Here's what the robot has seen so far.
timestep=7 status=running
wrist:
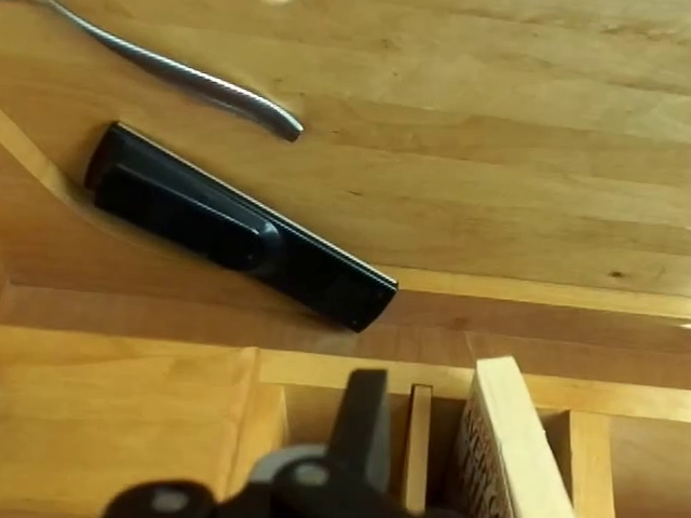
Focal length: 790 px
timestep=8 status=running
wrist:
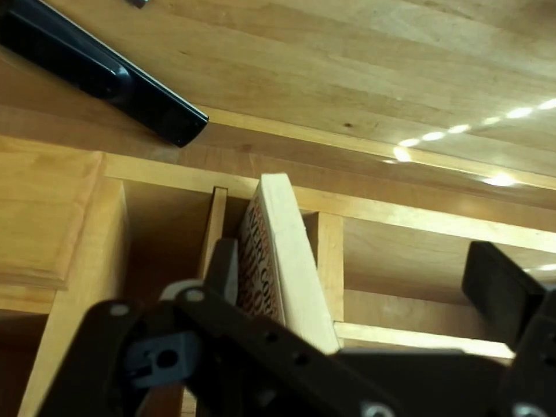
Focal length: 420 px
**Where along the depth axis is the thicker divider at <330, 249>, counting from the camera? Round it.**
~28 centimeters.

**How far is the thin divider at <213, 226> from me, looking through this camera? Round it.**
~26 centimeters.

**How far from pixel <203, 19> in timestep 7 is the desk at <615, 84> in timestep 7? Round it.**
~21 centimeters.

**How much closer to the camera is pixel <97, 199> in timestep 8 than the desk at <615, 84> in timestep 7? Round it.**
15 centimeters.

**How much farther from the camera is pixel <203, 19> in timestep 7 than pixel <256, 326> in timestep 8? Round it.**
32 centimeters.

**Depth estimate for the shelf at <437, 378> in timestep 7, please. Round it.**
~36 centimeters.

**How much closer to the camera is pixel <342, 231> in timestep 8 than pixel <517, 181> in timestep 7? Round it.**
18 centimeters.

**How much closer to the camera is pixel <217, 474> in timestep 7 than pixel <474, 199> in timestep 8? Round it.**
22 centimeters.

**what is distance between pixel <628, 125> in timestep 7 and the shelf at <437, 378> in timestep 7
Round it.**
~18 centimeters.

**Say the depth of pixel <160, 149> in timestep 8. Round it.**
~44 centimeters.

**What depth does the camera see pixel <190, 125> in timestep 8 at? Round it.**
~41 centimeters.

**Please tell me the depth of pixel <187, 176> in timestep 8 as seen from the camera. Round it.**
~28 centimeters.

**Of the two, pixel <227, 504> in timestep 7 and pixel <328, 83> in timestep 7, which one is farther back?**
Pixel <328, 83> in timestep 7.

